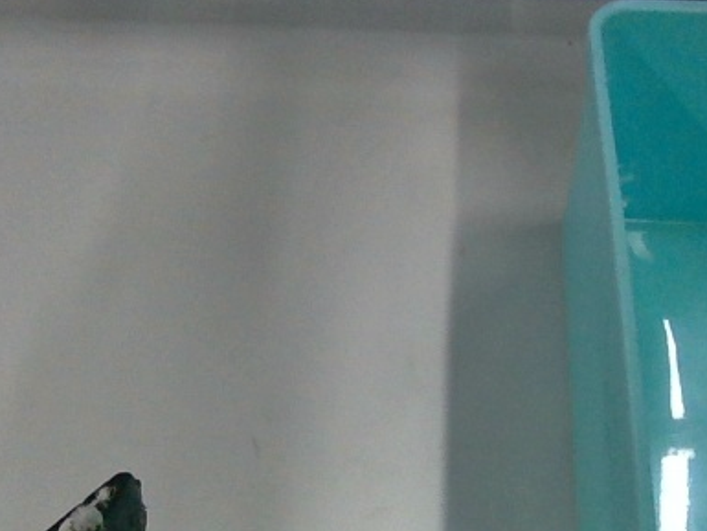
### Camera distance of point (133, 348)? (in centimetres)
The camera's distance to point (133, 348) comes out to 29.6 centimetres.

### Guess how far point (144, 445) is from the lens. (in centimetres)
In camera coordinates, point (144, 445) has a depth of 26.9 centimetres.

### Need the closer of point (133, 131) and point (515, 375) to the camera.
In the depth comparison of point (133, 131) and point (515, 375), the closer one is point (515, 375).

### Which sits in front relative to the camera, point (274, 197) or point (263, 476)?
In the comparison between point (274, 197) and point (263, 476), the closer to the camera is point (263, 476).

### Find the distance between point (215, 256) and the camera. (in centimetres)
Looking through the camera, point (215, 256) is about 32.1 centimetres away.

